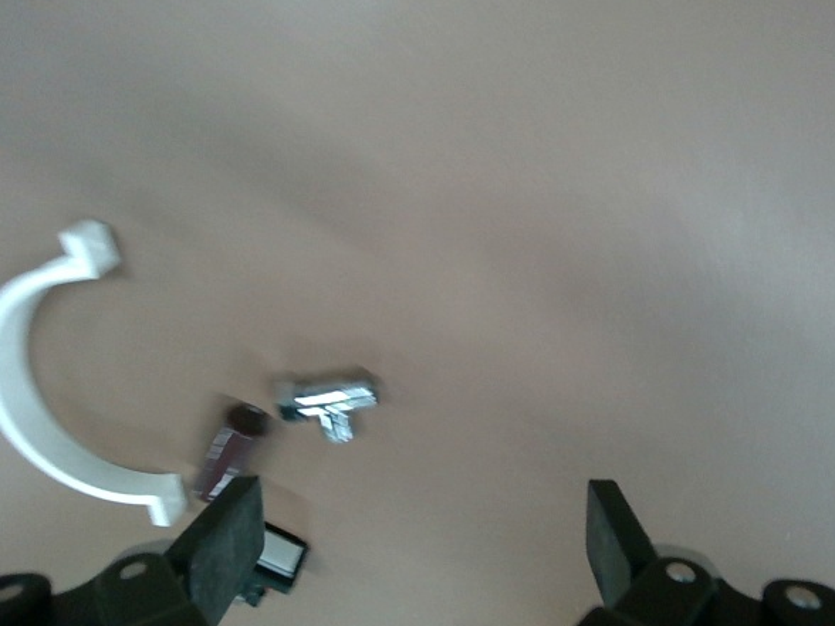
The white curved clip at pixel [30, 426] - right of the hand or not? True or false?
False.
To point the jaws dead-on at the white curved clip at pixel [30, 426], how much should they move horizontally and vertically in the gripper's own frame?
It's 0.265 m left and 0.035 m down in the gripper's frame.
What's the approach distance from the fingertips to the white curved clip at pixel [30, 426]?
Looks like 0.183 m.
